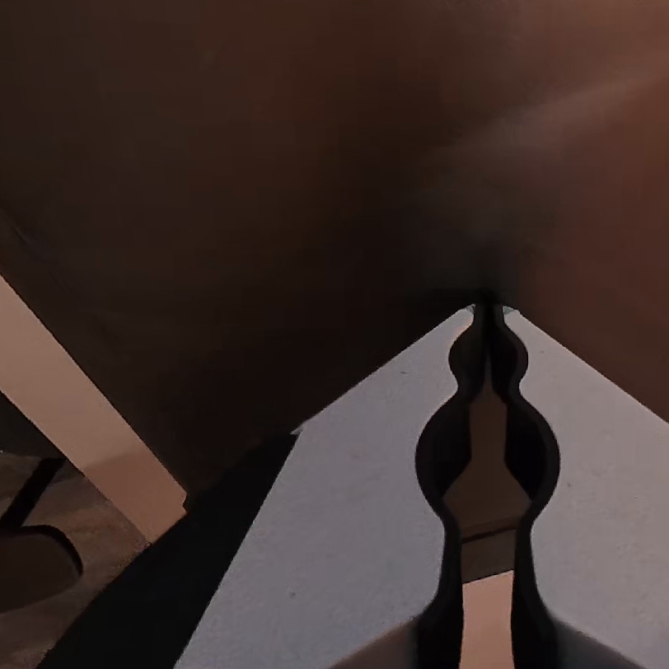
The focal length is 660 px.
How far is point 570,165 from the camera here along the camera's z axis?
0.130m

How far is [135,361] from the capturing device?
17.0 cm

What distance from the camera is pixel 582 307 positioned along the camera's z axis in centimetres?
14.6

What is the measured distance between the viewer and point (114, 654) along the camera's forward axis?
7.1 cm

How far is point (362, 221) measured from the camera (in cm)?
14.3

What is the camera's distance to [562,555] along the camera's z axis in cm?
7.1
